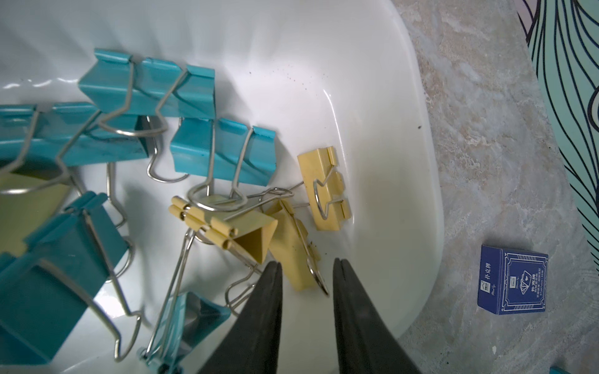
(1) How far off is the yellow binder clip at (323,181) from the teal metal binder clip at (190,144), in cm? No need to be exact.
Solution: Roughly 8 cm.
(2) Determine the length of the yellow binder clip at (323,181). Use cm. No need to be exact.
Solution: About 5 cm, I think.
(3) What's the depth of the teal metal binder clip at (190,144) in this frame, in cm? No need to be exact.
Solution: Looks like 11 cm.
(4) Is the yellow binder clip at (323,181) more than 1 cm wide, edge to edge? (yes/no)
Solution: Yes.
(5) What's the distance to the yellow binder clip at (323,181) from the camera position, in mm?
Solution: The yellow binder clip at (323,181) sits about 136 mm away.
